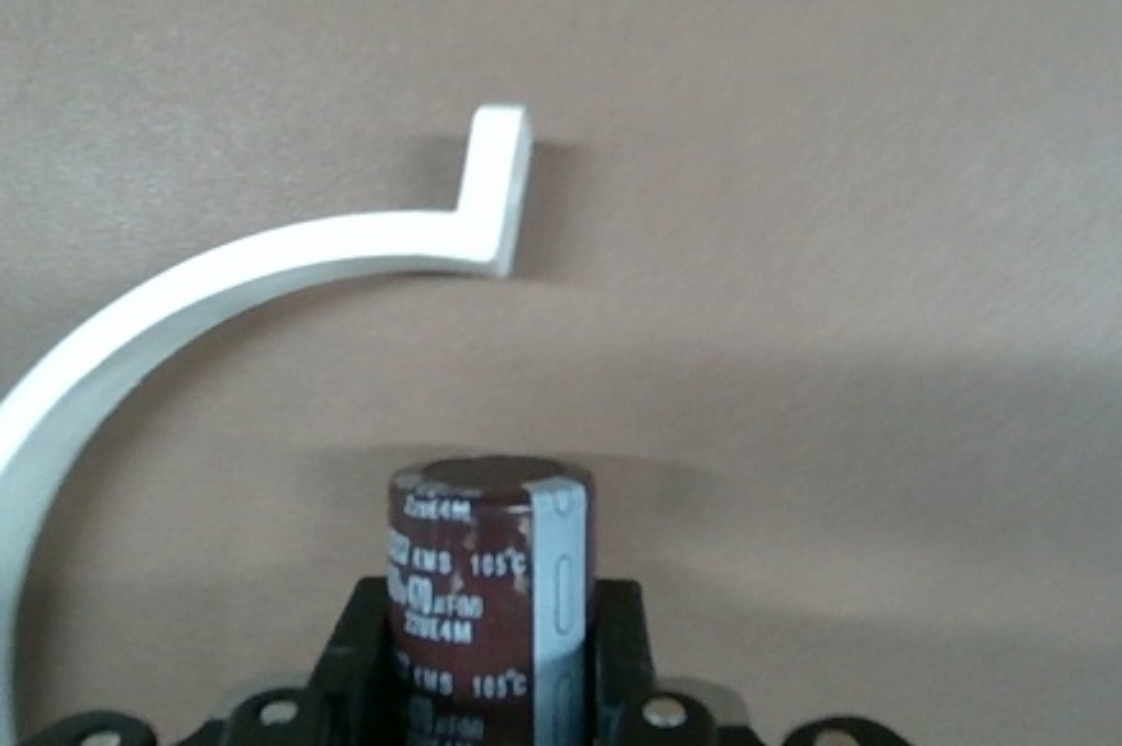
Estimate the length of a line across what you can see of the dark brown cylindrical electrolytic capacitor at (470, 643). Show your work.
Actual size ~ 2.6 cm
Opposite edges: (394, 643), (581, 643)
Size in the image = 581 - 394 = 187 px
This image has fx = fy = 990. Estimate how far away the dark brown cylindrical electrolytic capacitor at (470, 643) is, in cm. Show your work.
Distance from the camera = focal length * actual size / size in the image = 990 * 2.6 / 187 = 13.8 cm
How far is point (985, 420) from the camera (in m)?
0.177
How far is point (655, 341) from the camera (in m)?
0.178
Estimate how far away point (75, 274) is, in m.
0.179
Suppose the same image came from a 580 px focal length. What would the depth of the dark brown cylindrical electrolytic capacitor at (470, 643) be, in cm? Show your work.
Distance from the camera = focal length * actual size / size in the image = 580 * 2.6 / 187 = 8.1 cm
